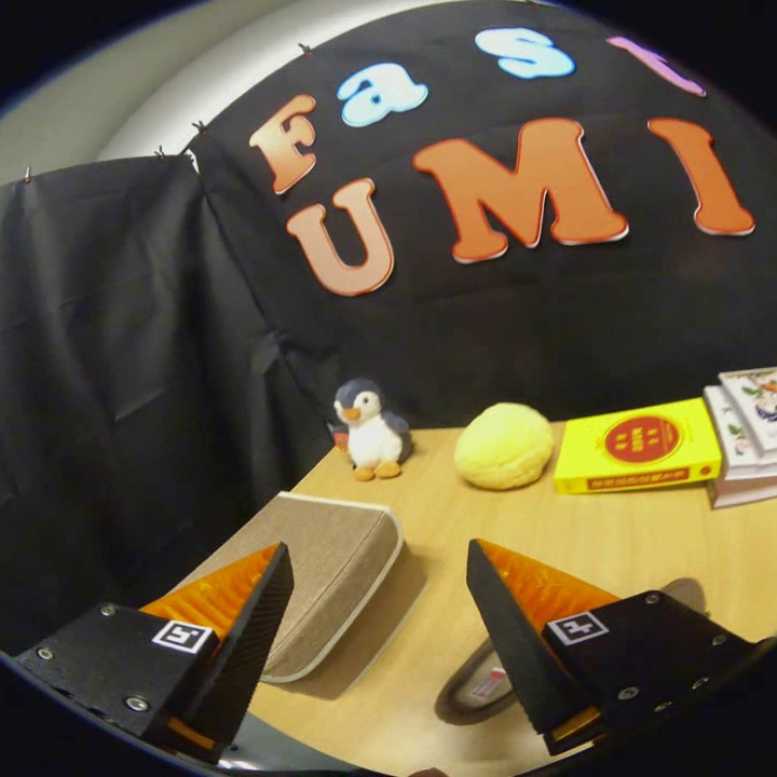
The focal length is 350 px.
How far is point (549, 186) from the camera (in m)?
0.51
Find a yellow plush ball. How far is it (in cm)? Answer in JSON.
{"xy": [504, 446], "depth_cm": 54.1}
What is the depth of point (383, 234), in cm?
76.4
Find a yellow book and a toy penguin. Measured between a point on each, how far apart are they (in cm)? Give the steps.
Yellow book: at (649, 446), depth ≈ 44.3 cm
Toy penguin: at (380, 433), depth ≈ 71.7 cm
Difference in the image plane ≈ 42.9 cm
Depth difference = 71.7 - 44.3 = 27.4 cm
Total distance = sqrt(difference in the image plane^2 + depth difference^2) = sqrt(42.9^2 + 27.4^2) = 50.9 cm
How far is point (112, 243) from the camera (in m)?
0.73
